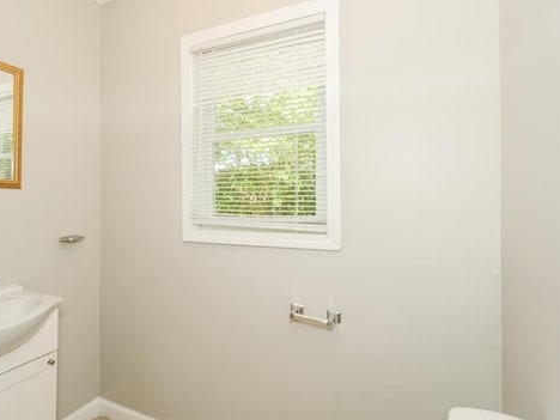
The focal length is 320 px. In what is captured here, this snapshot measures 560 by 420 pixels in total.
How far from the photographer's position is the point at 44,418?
1413 mm

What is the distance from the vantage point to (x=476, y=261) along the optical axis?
1282mm

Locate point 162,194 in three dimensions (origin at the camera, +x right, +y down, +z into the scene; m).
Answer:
(-0.68, -0.09, 1.79)

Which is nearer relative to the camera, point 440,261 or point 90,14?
point 440,261

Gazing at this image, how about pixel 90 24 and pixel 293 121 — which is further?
pixel 90 24

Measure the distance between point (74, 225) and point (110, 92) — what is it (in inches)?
33.6

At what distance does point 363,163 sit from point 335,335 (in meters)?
0.76

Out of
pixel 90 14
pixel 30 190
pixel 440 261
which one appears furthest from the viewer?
pixel 90 14

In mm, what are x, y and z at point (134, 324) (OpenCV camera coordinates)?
(-877, 687, 1899)

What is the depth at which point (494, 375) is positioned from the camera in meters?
1.28

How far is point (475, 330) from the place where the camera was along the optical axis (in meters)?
1.29

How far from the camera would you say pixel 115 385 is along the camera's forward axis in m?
1.97

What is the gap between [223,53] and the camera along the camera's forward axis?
1667mm

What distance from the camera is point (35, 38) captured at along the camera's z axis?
160 cm

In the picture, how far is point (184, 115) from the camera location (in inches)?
67.2

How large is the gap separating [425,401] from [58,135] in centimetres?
220

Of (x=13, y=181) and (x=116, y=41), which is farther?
(x=116, y=41)

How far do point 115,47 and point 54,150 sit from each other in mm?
750

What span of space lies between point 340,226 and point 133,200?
1.23 metres

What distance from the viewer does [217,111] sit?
1.70 m

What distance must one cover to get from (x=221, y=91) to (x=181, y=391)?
1.66 m

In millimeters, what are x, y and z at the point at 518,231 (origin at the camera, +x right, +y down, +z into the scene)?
(748, 65, 1107)

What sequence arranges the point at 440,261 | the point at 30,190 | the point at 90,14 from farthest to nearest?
the point at 90,14
the point at 30,190
the point at 440,261
